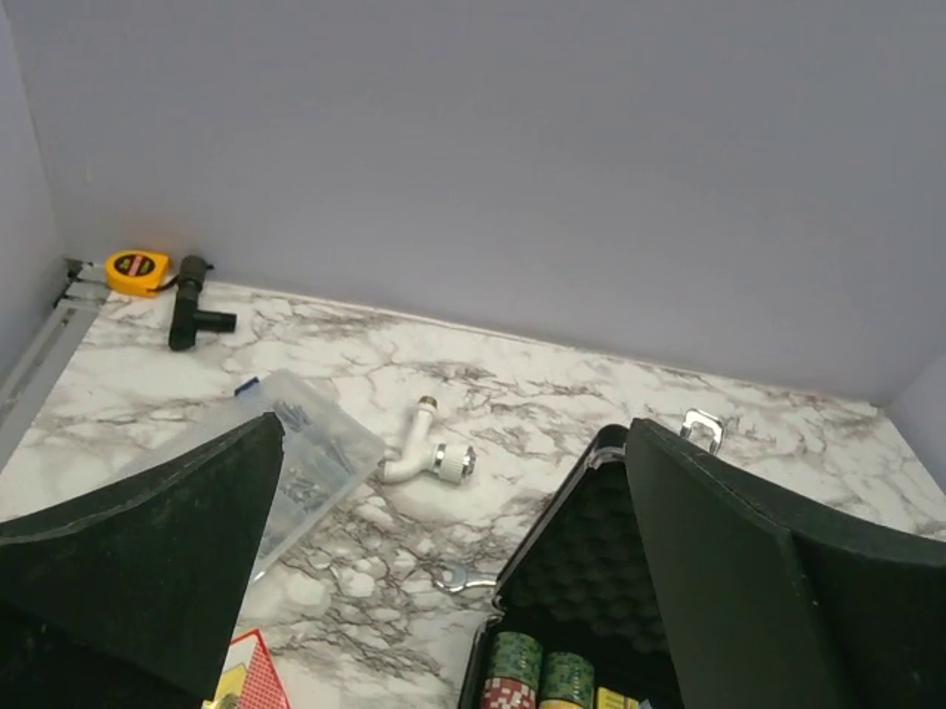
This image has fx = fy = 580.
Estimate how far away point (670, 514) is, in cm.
11.8
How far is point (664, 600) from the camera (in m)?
0.122
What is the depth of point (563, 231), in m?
0.669
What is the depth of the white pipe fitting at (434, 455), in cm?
57.2
